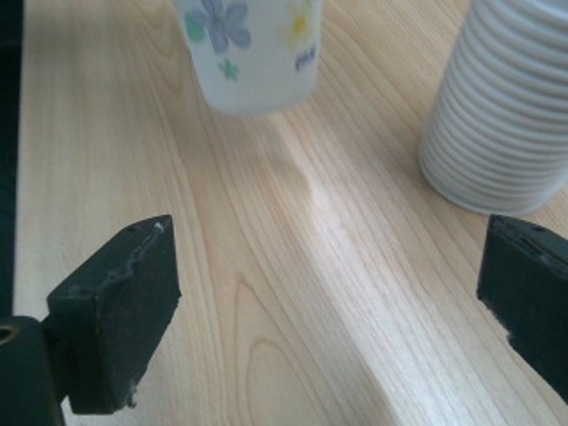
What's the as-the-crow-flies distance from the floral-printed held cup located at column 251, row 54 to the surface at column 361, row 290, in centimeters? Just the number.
10.9
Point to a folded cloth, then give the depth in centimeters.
Not in the image
